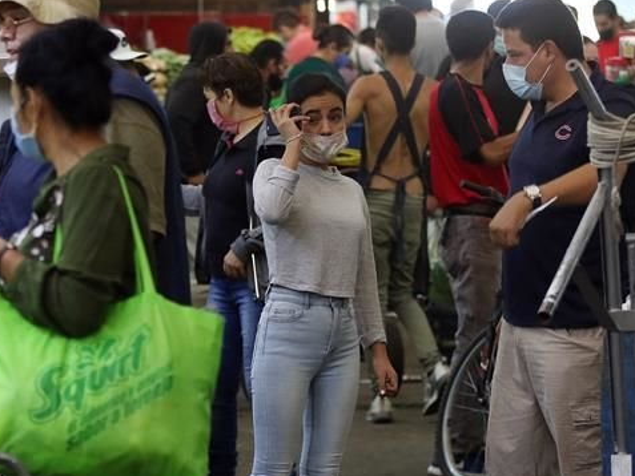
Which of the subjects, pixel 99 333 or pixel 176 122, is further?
pixel 176 122

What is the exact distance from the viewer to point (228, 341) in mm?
17119

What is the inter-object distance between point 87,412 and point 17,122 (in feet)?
3.71

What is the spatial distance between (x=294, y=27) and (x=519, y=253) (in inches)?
1002

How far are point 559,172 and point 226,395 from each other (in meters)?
4.94

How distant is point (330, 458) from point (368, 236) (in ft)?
2.54

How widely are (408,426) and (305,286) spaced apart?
9.08m

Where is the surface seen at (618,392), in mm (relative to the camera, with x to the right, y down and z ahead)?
(777, 401, 9883)

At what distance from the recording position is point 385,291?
814 inches

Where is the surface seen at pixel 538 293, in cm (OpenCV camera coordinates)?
(72, 18, 1249)

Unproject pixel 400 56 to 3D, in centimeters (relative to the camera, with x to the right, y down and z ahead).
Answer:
(46, -101, 2139)

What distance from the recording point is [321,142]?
12.8 meters

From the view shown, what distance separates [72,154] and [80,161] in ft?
0.72

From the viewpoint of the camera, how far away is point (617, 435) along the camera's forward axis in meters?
9.87

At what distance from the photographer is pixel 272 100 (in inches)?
1106

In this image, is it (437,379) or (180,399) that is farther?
(437,379)

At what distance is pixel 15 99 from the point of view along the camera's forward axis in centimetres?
890

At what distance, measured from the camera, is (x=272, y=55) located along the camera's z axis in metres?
27.9

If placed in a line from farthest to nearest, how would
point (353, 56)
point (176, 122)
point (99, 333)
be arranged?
point (353, 56)
point (176, 122)
point (99, 333)

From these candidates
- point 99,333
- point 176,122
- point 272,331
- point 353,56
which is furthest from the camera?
point 353,56

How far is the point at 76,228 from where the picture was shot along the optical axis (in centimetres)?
833

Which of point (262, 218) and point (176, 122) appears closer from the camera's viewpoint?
point (262, 218)

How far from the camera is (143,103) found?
1073 cm
